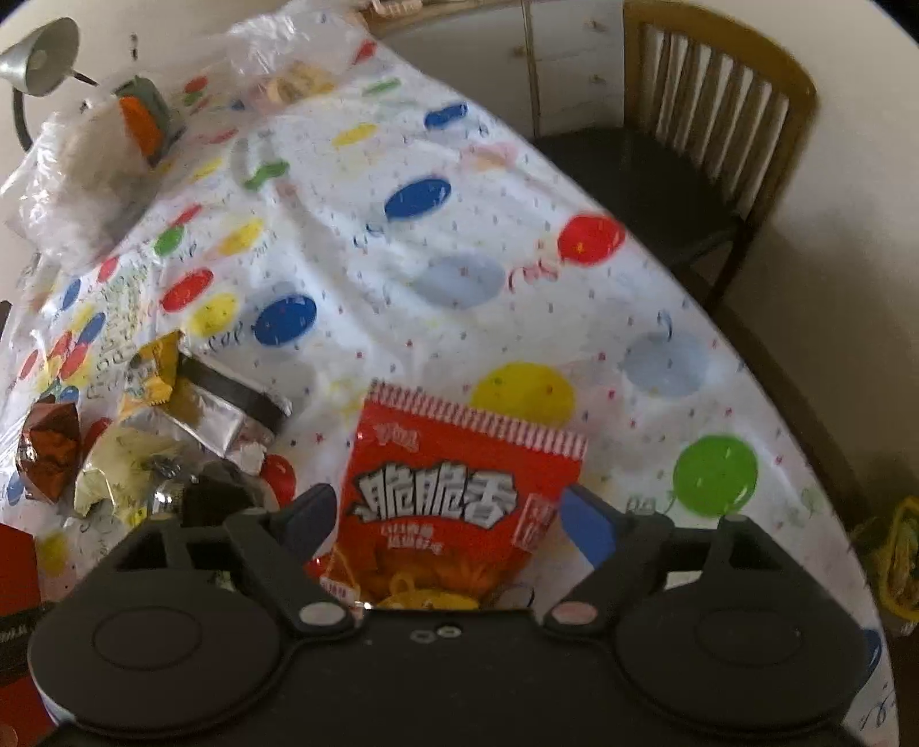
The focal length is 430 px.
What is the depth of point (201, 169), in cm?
40.5
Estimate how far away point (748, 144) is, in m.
0.554
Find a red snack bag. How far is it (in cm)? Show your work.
Position in the image: (451, 491)
Edge pixels: (342, 484), (541, 538)
Size in the image = sqrt((541 - 342)**2 + (538 - 484)**2) = 206 px
Actual size ~ 7.0 cm
Distance from the camera = focal length * actual size / size in the image = 430 * 7.0 / 206 = 14.6 cm
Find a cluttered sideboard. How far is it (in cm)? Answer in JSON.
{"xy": [544, 66], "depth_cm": 64.4}
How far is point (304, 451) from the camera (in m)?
0.214
